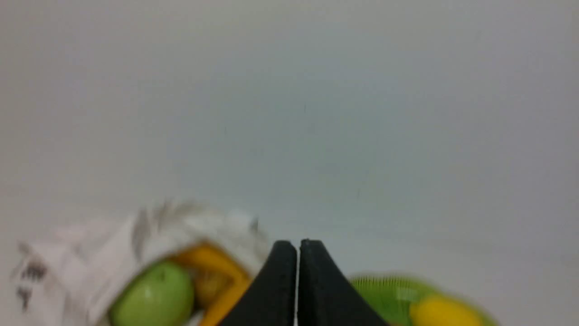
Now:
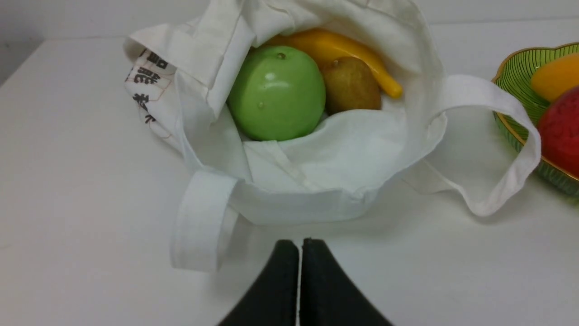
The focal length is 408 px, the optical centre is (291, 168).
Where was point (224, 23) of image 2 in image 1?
[117, 254]
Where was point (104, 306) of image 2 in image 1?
out of view
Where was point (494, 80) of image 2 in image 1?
hidden
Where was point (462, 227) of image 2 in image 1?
out of view
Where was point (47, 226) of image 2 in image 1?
out of view
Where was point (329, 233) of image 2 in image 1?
out of view
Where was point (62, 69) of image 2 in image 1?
out of view
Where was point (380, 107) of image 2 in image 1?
hidden
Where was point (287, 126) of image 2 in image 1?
out of view
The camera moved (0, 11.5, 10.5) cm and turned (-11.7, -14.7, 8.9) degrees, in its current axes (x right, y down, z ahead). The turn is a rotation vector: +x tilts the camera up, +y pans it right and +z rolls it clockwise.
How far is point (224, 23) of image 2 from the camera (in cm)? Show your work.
Match in image 1: (117, 254)
Lens distortion: small
With the camera's turn undone = (117, 254) rotated by (11.7, 14.7, -8.9) degrees = (241, 182)
Shift in y = 182 − 23 = 159 px
Pixels from centre = 182 − 168 = 14 px
Depth = (focal length × move down − pixels from centre × move ahead) / shift = (408 × 11.5 − 14 × 10.5) / 159 = (4692 − 147) / 159 = 4545 / 159 = 28.6 cm
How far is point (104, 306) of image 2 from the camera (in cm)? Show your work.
Match in image 1: out of view, so can't triangulate
Depth ≈ 25.8 cm
